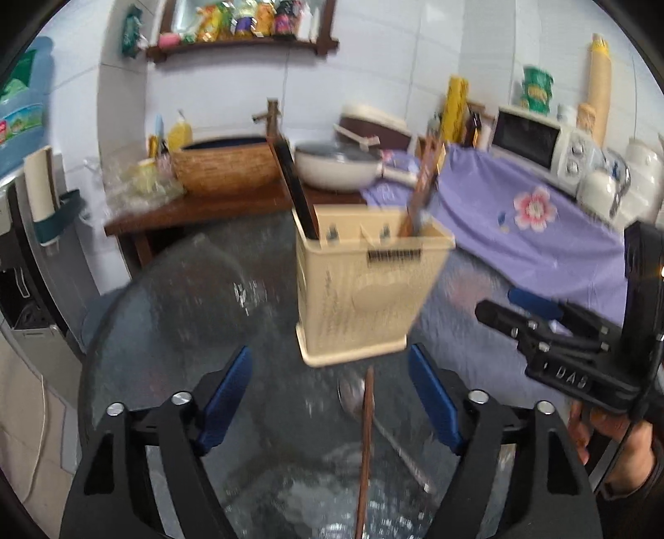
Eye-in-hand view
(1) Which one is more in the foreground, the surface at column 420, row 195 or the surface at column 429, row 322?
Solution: the surface at column 420, row 195
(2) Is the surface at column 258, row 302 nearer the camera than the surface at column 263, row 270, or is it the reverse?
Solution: the surface at column 258, row 302
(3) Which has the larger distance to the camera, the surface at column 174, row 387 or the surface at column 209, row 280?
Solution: the surface at column 209, row 280
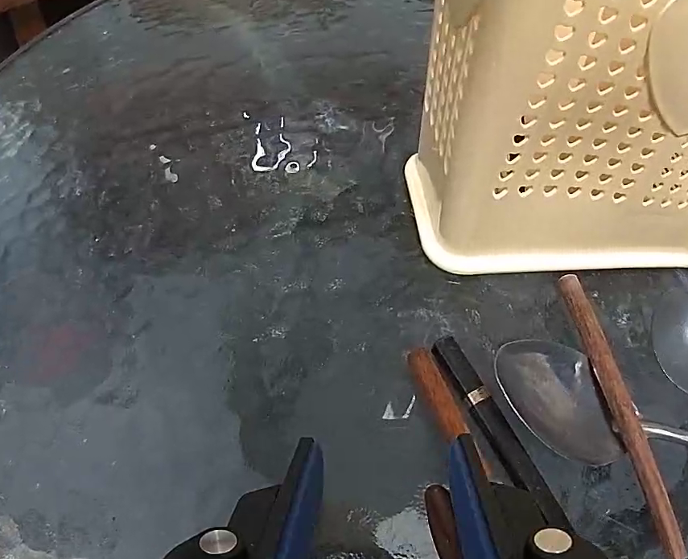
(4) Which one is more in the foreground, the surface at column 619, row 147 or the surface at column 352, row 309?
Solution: the surface at column 619, row 147
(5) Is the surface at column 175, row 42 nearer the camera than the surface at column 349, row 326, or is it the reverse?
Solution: the surface at column 349, row 326
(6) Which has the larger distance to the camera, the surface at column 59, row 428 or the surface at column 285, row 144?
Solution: the surface at column 285, row 144
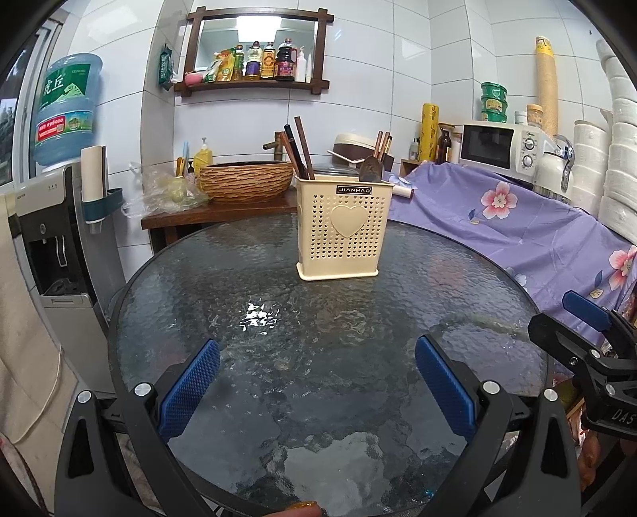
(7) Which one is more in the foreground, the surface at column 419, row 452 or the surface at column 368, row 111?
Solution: the surface at column 419, row 452
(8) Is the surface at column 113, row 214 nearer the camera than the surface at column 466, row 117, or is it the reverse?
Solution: the surface at column 113, row 214
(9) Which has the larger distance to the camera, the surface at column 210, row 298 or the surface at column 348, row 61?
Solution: the surface at column 348, row 61
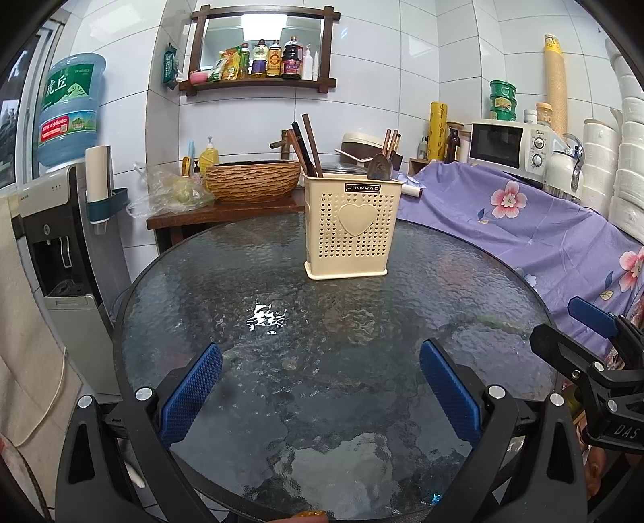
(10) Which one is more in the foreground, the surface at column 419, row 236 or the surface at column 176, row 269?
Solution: the surface at column 176, row 269
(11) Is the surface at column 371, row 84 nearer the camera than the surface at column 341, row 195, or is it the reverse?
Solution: the surface at column 341, row 195
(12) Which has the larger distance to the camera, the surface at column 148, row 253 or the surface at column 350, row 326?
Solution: the surface at column 148, row 253
